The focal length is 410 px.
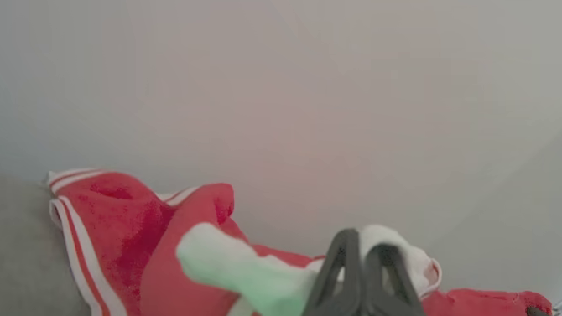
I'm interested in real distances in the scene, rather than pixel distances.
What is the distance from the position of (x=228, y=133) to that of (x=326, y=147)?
108 mm

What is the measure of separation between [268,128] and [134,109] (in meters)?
0.120

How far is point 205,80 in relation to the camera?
1.253 ft

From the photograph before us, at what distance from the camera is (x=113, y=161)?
41.5 centimetres

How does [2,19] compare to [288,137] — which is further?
[288,137]

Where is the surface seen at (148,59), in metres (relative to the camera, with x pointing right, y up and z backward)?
(-0.104, 0.079, -0.361)

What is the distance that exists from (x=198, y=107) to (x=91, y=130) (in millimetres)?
90

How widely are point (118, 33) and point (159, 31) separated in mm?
29

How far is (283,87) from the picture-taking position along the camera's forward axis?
1.320 feet

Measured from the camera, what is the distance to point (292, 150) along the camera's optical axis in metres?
0.453

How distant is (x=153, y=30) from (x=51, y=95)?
97 mm

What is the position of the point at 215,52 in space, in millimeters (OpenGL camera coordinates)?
(-53, 89, -368)

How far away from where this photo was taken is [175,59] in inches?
14.39

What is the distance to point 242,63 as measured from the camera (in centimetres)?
37.9

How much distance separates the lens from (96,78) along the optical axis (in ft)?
1.190

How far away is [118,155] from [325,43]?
214 mm

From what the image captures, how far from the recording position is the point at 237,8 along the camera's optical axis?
1.144 feet

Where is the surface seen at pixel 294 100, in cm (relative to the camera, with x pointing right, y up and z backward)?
(1.4, 5.7, -41.4)

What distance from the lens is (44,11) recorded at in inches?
12.83
